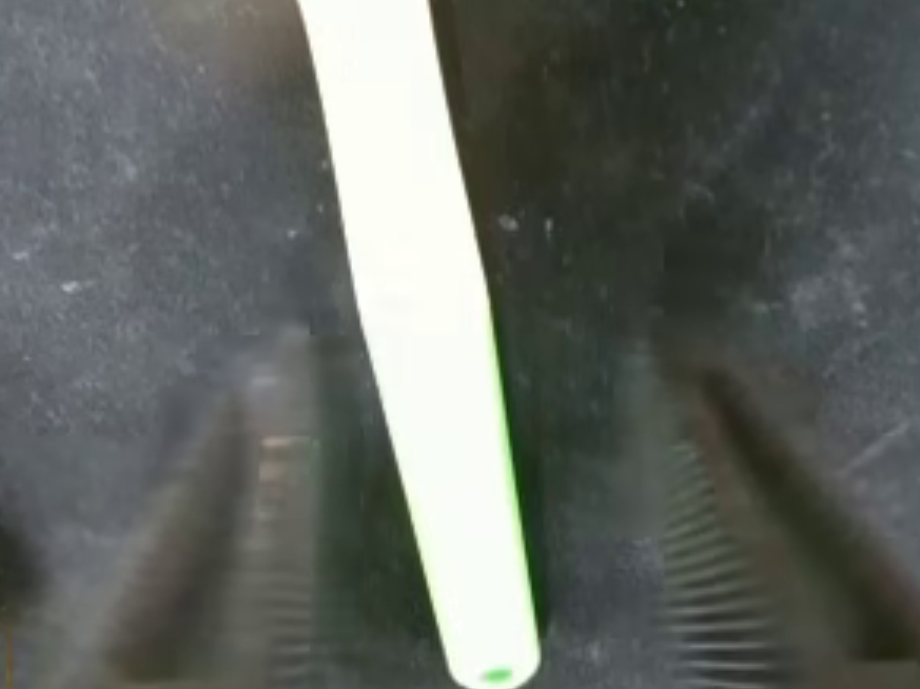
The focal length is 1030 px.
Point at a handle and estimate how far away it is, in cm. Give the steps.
Position in the image: (406, 222)
Opposite edges: (365, 325), (483, 304)
Apparent size = √((483 - 365)² + (325 - 304)²) = 120 px
Actual size ≈ 1.4 cm
Distance from the camera = focal length × actual size / apparent size = 1030 × 1.4 / 120 = 12.0 cm
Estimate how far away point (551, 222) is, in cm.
11.8
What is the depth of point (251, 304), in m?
0.12
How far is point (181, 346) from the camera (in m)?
0.13
